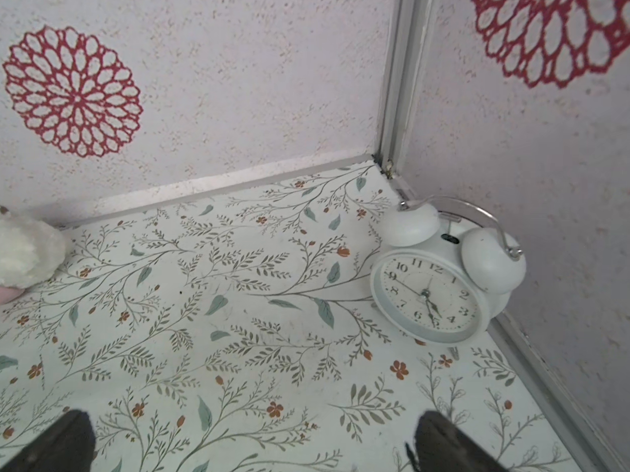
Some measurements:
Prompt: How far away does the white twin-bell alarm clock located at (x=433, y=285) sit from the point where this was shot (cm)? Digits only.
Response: 33.6

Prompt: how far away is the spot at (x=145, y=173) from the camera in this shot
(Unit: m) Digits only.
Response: 0.527

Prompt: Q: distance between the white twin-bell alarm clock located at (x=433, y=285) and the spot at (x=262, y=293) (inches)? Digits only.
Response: 7.5

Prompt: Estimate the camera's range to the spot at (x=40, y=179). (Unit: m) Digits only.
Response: 0.470

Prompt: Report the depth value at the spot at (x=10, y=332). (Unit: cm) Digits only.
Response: 36.4

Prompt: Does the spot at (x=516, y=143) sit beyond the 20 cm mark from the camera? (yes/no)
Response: Yes

